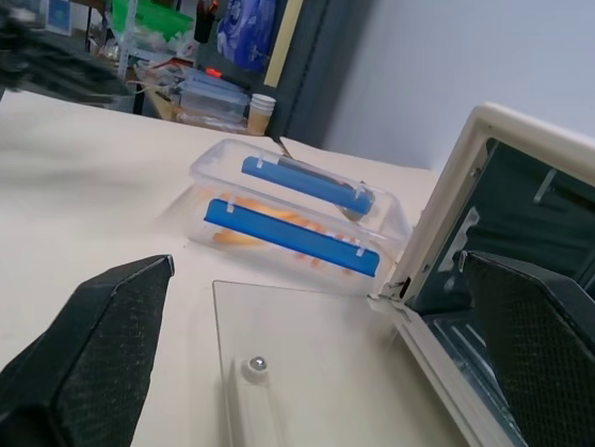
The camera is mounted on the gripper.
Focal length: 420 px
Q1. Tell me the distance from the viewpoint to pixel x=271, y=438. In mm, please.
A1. Somewhere near 218 millimeters.

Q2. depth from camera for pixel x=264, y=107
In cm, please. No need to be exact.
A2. Maybe 117 centimeters.

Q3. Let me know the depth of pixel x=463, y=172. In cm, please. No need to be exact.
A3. Around 28 centimeters.

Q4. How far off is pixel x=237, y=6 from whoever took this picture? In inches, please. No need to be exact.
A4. Its depth is about 47 inches.

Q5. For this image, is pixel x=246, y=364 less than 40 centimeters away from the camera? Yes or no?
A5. yes

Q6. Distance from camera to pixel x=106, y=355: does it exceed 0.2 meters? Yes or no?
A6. no

